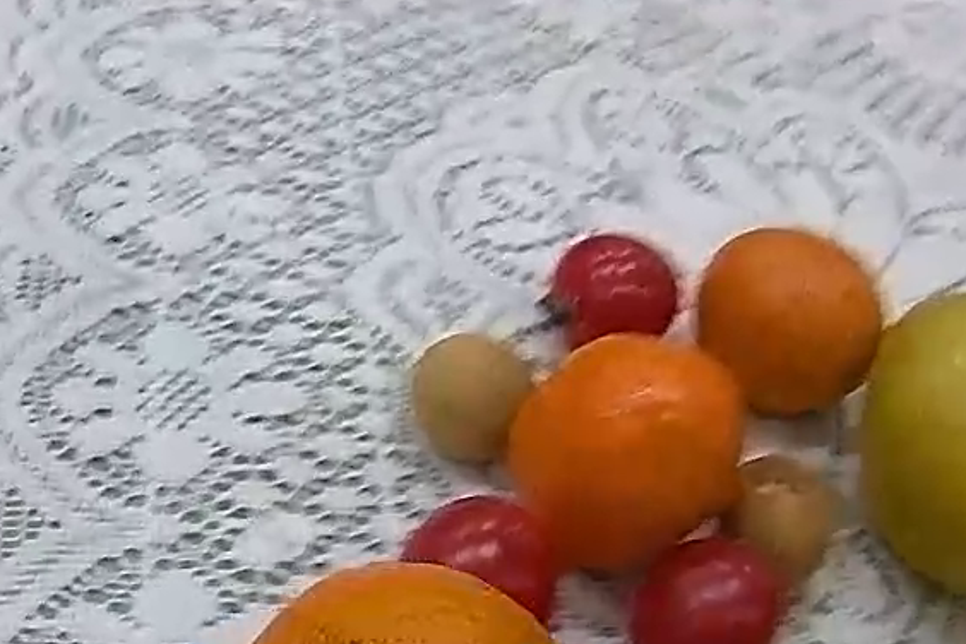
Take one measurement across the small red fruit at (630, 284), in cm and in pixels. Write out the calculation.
Actual size: about 3.1 cm
Edges: (548, 297), (677, 277)
Size in the image = sqrt((677 - 548)^2 + (297 - 277)^2) = 131 px
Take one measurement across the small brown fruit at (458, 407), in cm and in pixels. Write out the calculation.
Actual size: about 2.6 cm
Edges: (438, 450), (492, 337)
Size in the image = sqrt((492 - 438)^2 + (450 - 337)^2) = 125 px
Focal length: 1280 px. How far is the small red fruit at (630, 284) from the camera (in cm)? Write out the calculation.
Distance from the camera = focal length * actual size / size in the image = 1280 * 3.1 / 131 = 30.3 cm
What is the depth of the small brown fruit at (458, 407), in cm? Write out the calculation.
Distance from the camera = focal length * actual size / size in the image = 1280 * 2.6 / 125 = 26.6 cm
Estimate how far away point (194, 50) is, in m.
0.38
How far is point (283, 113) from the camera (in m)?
0.36
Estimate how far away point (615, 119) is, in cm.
39.3
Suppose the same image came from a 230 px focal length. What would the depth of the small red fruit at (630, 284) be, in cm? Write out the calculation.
Distance from the camera = focal length * actual size / size in the image = 230 * 3.1 / 131 = 5.4 cm
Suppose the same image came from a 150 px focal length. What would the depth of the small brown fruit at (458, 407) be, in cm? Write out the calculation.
Distance from the camera = focal length * actual size / size in the image = 150 * 2.6 / 125 = 3.1 cm
